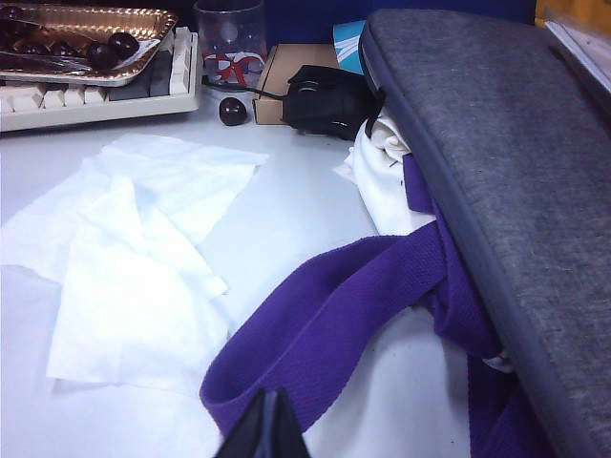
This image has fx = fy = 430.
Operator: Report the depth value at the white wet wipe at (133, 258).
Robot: 30.3 cm
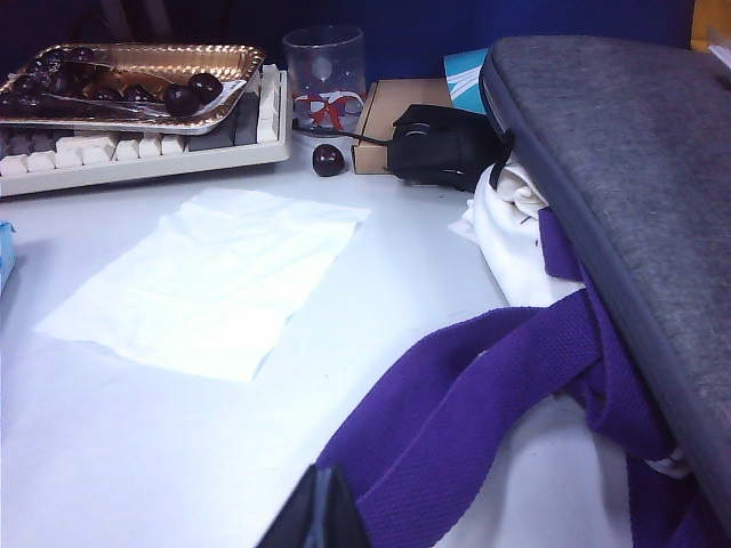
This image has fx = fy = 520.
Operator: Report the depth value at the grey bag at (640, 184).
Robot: 24.2 cm
